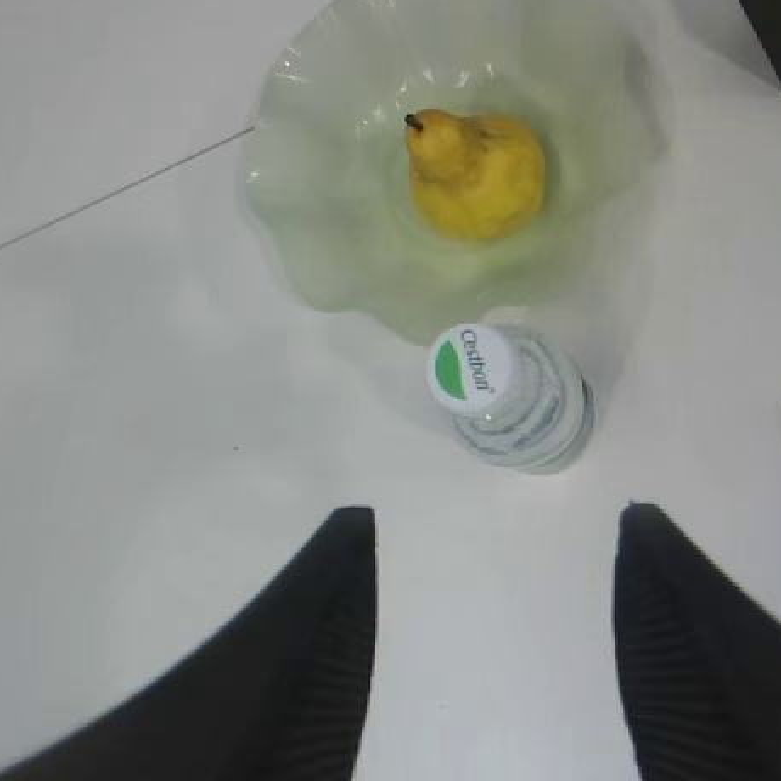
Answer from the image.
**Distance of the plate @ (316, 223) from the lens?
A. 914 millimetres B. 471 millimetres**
B

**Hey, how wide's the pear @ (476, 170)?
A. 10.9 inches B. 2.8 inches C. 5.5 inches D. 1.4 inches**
B

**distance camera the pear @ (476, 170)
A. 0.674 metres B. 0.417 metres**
B

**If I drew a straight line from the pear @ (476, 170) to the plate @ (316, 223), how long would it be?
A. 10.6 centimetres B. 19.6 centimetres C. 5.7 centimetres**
A

